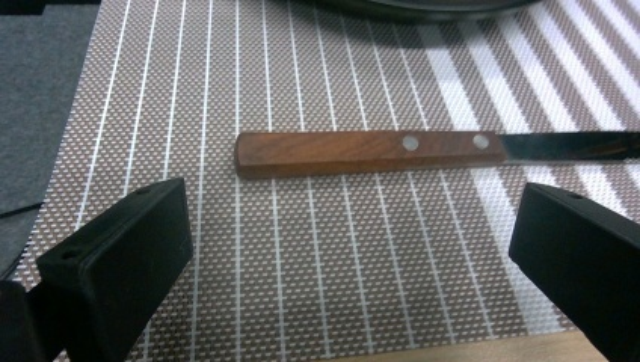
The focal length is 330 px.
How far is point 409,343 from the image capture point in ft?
0.325

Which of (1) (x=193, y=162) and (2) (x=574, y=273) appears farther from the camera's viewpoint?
(1) (x=193, y=162)

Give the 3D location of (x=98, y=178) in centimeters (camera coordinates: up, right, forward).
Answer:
(0.1, -7.9, 11.6)

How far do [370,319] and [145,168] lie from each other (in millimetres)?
94

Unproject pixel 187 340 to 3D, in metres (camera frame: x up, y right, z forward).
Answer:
(-0.046, -0.039, 0.095)

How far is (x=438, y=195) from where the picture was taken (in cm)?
12.2

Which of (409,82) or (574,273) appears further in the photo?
(409,82)

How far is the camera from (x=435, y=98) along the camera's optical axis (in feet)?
0.473

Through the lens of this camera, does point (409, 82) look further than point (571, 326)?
Yes

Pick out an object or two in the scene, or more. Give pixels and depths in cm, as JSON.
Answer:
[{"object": "wooden handle", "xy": [369, 151], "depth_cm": 11.6}]

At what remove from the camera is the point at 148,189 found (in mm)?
79

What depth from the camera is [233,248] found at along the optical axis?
108 millimetres

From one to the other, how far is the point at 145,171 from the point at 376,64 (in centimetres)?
10.8

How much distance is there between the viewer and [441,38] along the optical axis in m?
0.163

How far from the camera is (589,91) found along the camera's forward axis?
153mm

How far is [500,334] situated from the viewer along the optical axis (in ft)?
0.334

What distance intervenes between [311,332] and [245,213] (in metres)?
0.044

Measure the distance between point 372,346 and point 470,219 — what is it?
5.7cm
